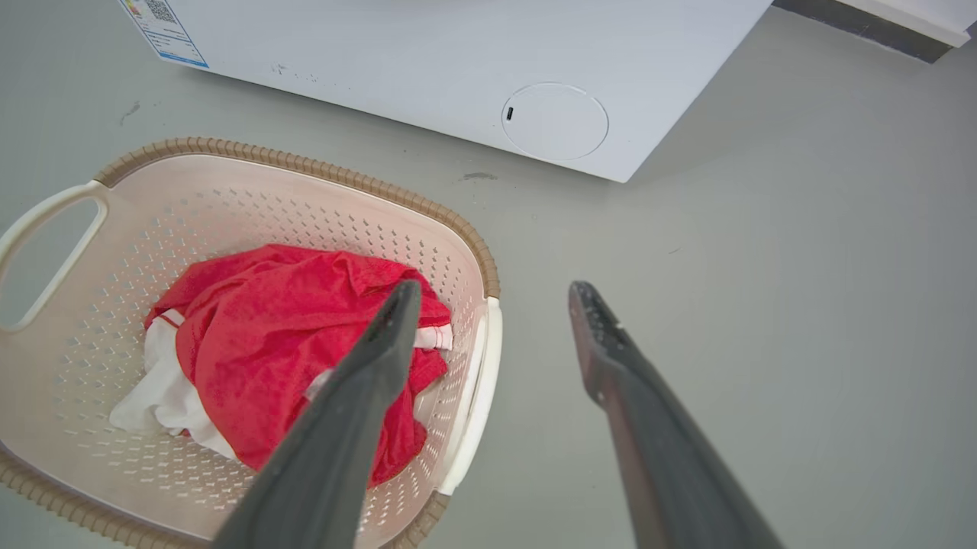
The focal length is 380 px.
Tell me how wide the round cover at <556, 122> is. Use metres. About 0.118 m across.
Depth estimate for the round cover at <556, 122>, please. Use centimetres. That's 41.1 cm.
